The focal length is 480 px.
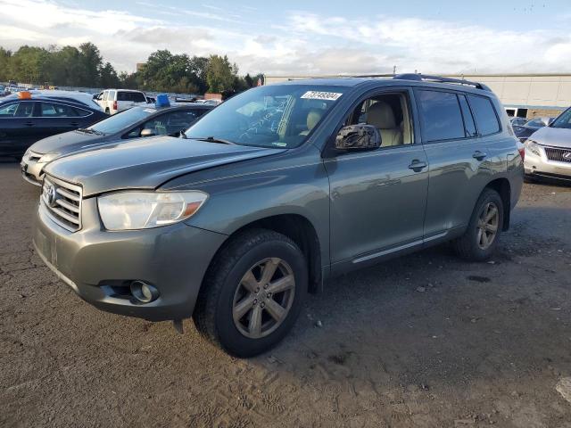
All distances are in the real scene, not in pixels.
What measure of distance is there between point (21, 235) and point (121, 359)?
3.09 metres

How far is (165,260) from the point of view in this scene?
256 cm

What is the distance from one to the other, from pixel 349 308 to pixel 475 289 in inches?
53.5

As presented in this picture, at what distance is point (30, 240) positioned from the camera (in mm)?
5211

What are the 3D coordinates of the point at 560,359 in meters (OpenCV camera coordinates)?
(1.87, 0.99, 3.23)

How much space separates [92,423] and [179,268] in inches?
35.3

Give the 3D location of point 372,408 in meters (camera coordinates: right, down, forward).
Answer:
(0.48, 1.09, 2.65)

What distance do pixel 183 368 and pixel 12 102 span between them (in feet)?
32.5

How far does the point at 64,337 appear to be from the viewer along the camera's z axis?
325 cm

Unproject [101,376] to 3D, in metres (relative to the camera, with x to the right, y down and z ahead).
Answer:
(-1.10, 0.97, 2.84)

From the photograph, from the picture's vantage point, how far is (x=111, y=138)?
23.9 feet

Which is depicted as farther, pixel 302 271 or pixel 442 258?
pixel 442 258

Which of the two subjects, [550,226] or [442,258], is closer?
[442,258]

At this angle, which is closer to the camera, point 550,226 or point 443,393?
point 443,393

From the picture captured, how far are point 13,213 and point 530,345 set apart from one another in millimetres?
6166

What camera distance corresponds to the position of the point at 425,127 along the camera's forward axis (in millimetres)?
4207

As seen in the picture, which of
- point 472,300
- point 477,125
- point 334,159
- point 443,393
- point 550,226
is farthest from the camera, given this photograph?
point 550,226

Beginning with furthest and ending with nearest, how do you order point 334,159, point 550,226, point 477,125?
1. point 550,226
2. point 477,125
3. point 334,159

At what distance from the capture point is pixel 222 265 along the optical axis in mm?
2785

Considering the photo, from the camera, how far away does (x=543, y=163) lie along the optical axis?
9.62 meters

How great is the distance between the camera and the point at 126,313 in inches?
106

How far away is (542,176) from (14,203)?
9.67 metres

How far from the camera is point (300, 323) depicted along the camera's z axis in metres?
3.60
